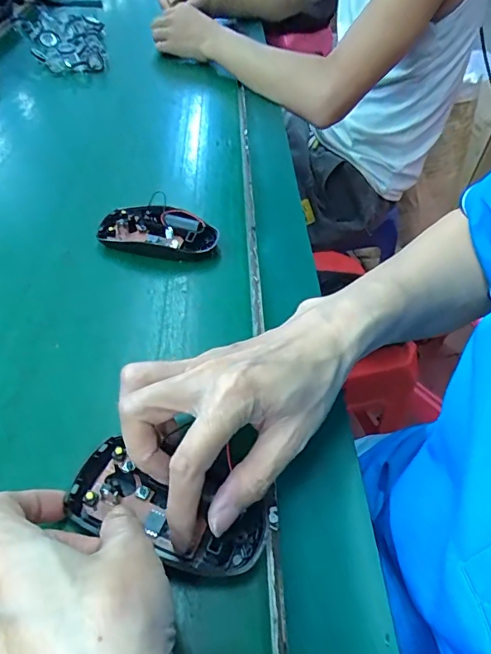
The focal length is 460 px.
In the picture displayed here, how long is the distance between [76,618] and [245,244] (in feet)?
1.119

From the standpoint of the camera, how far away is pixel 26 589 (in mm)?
154

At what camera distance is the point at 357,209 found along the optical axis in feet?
3.029

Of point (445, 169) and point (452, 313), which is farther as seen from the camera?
point (445, 169)

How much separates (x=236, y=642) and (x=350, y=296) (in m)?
0.197

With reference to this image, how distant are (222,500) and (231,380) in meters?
0.059

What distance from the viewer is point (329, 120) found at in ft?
2.143

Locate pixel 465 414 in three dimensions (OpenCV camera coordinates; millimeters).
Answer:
(98, 39, 206)

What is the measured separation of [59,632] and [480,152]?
6.758 ft

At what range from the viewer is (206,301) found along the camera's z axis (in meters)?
0.374

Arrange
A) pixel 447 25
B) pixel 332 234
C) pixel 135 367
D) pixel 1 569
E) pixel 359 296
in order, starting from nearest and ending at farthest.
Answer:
pixel 1 569
pixel 135 367
pixel 359 296
pixel 447 25
pixel 332 234

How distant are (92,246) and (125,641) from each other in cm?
34.0

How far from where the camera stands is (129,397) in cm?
23.4

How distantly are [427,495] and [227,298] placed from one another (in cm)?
21.0

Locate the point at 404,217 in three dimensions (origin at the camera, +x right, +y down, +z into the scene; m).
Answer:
(0.452, -0.311, 1.315)

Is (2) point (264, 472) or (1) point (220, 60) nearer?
(2) point (264, 472)

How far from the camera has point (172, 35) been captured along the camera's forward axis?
771 mm

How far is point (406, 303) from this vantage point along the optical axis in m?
0.297

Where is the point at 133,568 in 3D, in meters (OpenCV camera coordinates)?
(-0.041, 0.087, 0.167)

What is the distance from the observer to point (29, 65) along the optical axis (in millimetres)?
735

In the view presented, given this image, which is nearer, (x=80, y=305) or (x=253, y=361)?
(x=253, y=361)

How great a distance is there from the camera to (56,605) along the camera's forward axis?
148 mm

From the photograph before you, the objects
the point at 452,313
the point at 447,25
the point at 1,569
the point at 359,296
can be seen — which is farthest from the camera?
the point at 447,25
